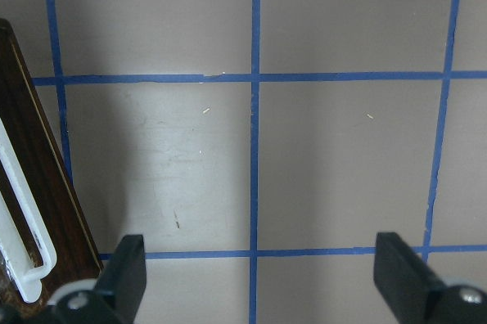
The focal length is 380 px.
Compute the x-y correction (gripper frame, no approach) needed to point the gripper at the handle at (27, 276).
198 millimeters left; 112 millimeters down

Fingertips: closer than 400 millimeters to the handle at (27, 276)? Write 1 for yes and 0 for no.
1

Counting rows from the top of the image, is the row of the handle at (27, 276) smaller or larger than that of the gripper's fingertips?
larger

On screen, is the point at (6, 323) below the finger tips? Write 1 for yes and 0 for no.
1

